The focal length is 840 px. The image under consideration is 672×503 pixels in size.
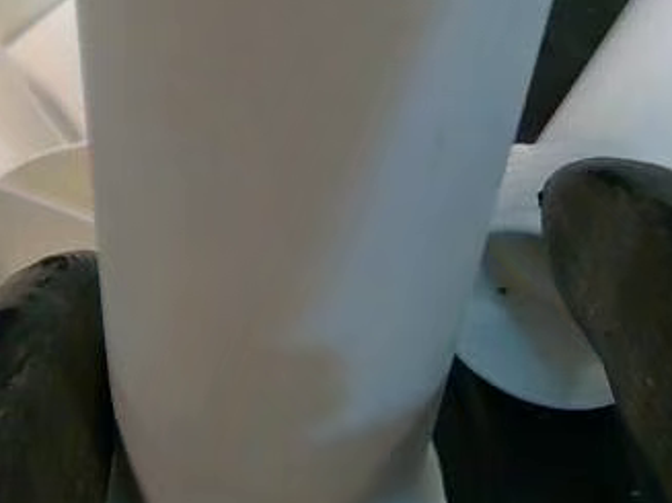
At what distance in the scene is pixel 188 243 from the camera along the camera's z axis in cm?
6.2

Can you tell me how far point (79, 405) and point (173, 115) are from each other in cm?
3.0

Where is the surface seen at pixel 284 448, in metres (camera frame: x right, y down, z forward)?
(-0.005, 0.017, 0.074)

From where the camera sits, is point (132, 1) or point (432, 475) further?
point (432, 475)

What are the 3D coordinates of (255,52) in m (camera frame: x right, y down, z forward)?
(-0.005, -0.013, 0.053)

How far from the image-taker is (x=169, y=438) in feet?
0.246

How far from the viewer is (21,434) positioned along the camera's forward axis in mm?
64

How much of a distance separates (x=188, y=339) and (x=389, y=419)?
0.021 metres

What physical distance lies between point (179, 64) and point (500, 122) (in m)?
0.025

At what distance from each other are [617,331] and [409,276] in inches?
1.06

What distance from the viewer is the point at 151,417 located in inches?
2.94

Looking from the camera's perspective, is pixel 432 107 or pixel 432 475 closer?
pixel 432 107

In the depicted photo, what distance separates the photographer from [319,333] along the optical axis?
0.219 ft

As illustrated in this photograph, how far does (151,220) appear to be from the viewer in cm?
6.2

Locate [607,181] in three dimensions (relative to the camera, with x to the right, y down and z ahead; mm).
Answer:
(29, -8, 91)

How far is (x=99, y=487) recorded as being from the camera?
77 mm

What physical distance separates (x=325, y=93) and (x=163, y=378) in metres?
0.030

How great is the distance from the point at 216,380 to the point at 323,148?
2.3 centimetres

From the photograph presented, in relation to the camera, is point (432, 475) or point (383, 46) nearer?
point (383, 46)

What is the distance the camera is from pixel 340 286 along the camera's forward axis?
6.4 cm

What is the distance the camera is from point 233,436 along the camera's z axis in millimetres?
73
